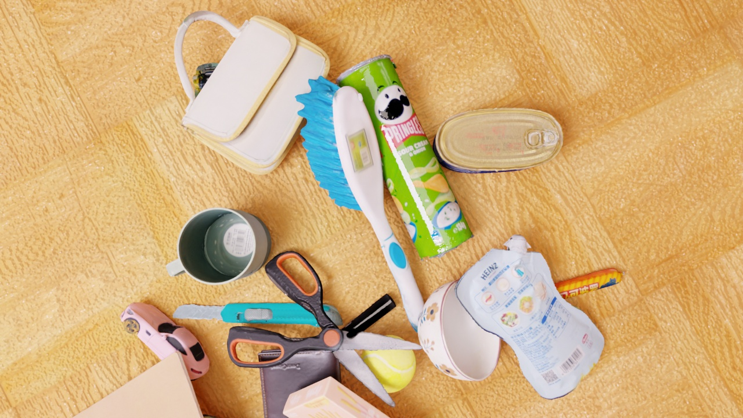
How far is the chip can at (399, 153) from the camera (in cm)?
62.4
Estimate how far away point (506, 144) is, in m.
0.62
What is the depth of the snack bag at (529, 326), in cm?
61.3
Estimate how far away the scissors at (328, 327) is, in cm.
61.3
